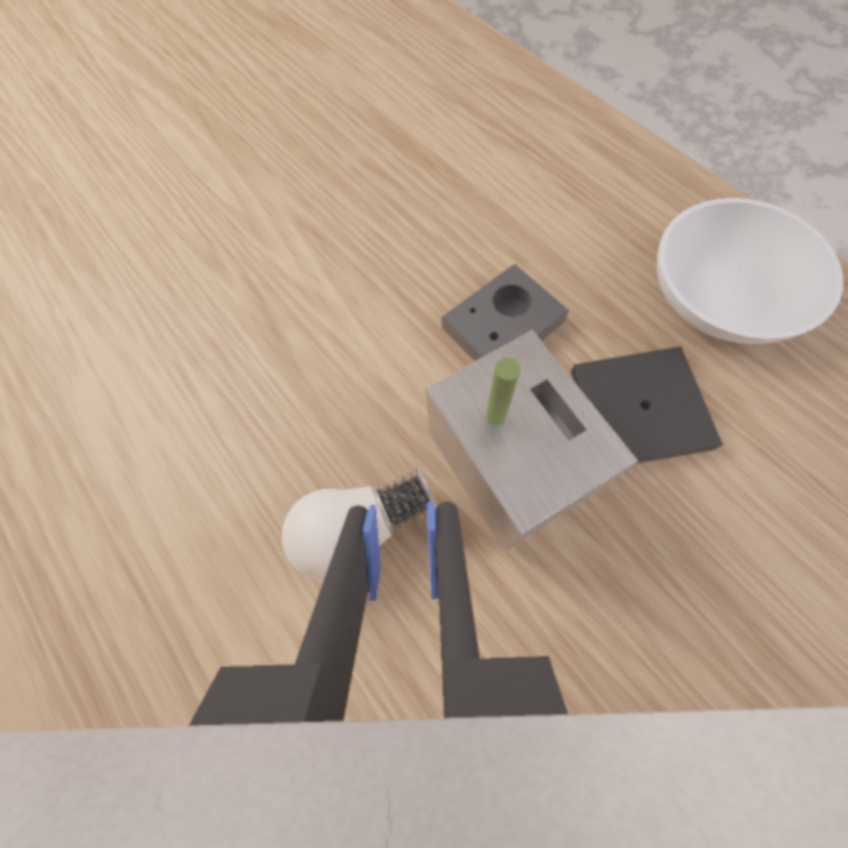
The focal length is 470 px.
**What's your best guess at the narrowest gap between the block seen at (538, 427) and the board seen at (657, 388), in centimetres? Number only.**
1.1

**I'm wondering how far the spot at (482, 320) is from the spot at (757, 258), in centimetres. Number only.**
18.2

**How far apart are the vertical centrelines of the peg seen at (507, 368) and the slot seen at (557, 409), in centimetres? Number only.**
2.7

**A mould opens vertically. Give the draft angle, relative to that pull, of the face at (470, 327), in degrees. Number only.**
90

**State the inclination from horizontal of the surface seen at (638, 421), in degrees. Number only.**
0

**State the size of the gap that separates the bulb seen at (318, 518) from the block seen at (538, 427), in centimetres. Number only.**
1.8

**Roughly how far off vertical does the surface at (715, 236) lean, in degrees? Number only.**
47

